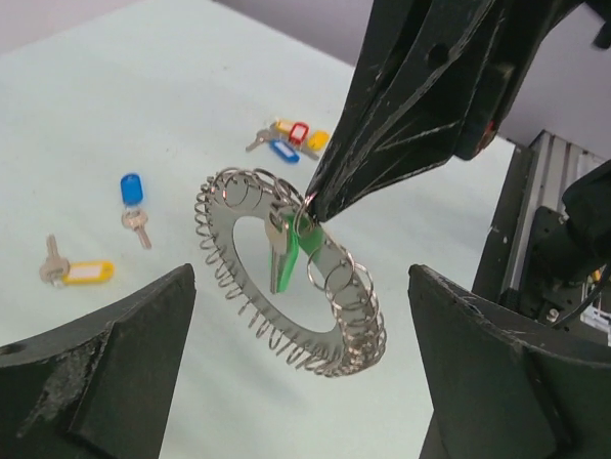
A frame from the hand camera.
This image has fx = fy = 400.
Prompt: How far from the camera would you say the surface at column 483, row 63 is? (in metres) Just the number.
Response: 0.164

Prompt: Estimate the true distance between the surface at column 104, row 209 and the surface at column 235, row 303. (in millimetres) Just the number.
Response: 180

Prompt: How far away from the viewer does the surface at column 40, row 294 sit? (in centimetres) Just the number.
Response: 36.3

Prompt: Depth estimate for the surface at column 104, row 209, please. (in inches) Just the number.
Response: 17.0

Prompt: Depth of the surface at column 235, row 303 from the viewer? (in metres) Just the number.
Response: 0.396

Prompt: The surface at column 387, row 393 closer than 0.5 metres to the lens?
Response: yes

